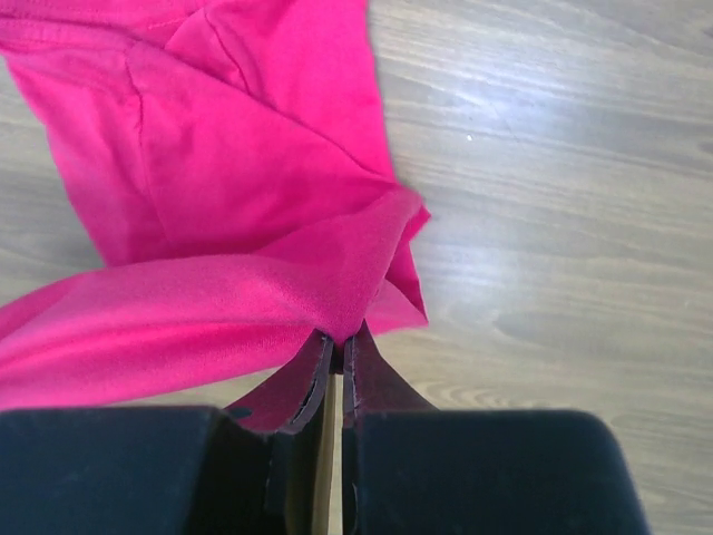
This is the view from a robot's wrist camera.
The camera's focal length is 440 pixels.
Please report the distance between the lens and the shirt seen at (244, 180). Give it in centimeters.
Answer: 28.4 cm from the camera.
Length of the straight line joining the shirt seen at (244, 180) and the point at (425, 113)? Give it in centimeters.
Answer: It comes to 12.2 cm.
How far is the point at (647, 142) from where the picture was taken? Give it in centimeters.
Answer: It's about 27.5 cm away.
How far are the point at (461, 315) and the point at (604, 250) from each other? Give it in centimeters.
Answer: About 10.7 cm, straight-line.
Depth estimate for the point at (360, 25), please. Give it in centimeters.
Answer: Close to 25.0 cm.
How far into the scene is the point at (425, 113), counting from the camera? Give it in centimeters.
Answer: Its depth is about 27.1 cm.
how far the point at (360, 25) from the point at (647, 142)
Give it in centimeters.
Answer: Around 19.2 cm, point to point.
Who's closer to the camera, the point at (333, 127) or the point at (461, 315)?
Answer: It's the point at (333, 127).
